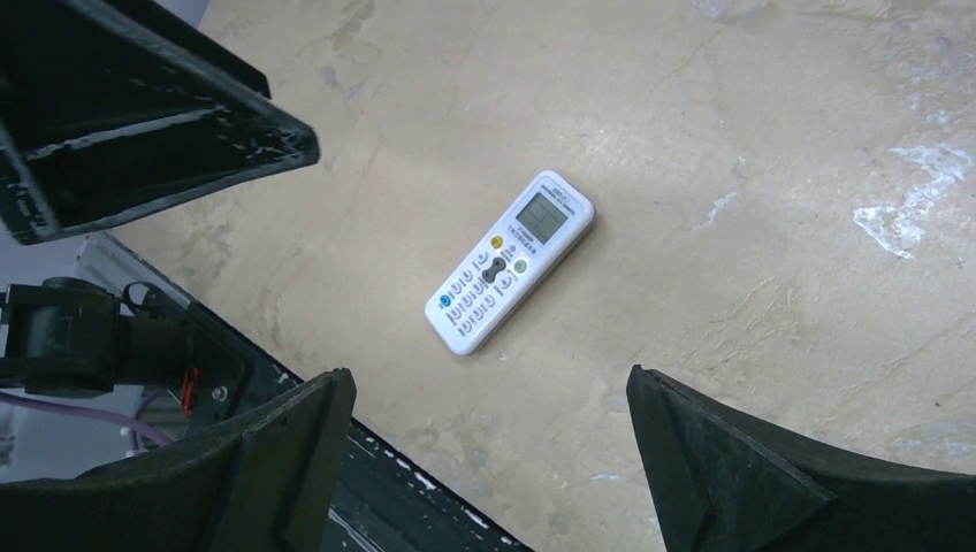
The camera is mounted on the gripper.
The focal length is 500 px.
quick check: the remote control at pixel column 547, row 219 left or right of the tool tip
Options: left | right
right

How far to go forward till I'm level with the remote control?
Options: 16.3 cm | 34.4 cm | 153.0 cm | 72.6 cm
16.3 cm

